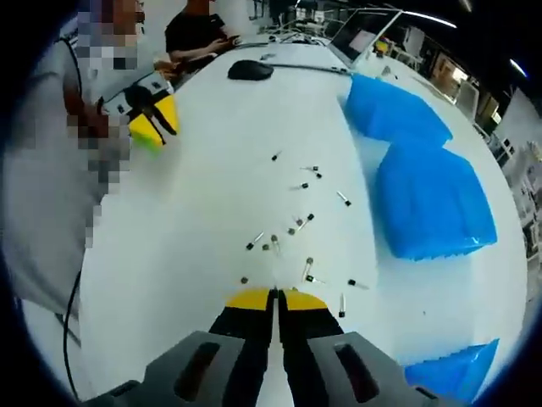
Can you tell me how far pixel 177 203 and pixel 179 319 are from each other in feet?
0.359

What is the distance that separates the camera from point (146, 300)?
0.363ft

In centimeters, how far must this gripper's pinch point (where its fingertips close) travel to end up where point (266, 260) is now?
2.3

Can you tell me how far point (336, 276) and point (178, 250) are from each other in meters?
0.135

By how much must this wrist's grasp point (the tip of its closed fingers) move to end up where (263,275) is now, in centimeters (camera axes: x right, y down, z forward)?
(-2.1, -0.2, 0.1)

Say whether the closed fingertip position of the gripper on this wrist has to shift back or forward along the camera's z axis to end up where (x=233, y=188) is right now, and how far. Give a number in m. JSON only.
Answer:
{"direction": "forward", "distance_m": 0.039}

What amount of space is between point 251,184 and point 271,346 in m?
0.143

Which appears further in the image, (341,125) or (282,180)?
(341,125)

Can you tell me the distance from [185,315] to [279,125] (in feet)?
0.758

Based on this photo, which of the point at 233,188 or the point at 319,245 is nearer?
the point at 319,245

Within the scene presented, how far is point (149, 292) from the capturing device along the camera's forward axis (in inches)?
4.52

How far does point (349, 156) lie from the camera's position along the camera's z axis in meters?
0.190

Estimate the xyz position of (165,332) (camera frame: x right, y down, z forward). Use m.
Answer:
(-0.093, 0.107, 0.099)

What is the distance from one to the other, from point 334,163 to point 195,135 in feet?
0.588

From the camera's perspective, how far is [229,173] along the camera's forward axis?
0.575 feet

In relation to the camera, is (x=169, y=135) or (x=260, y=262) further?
(x=169, y=135)

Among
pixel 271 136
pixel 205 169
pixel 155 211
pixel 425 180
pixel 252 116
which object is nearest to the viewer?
pixel 425 180

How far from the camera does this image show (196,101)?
25.8 cm

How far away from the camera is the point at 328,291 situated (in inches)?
4.82

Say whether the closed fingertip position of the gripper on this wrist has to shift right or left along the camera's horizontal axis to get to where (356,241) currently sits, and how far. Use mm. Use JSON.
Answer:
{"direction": "right", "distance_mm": 59}

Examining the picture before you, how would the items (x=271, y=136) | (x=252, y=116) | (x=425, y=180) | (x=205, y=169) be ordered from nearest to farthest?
(x=425, y=180) → (x=205, y=169) → (x=271, y=136) → (x=252, y=116)

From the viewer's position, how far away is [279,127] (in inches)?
8.36

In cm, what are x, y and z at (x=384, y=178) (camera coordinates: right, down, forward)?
(11.2, -2.7, 16.1)

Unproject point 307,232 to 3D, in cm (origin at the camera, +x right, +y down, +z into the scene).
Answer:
(2.6, 2.3, 14.6)

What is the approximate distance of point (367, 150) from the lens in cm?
19.8

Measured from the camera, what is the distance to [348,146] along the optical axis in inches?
7.83

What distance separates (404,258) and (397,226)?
0.099 feet
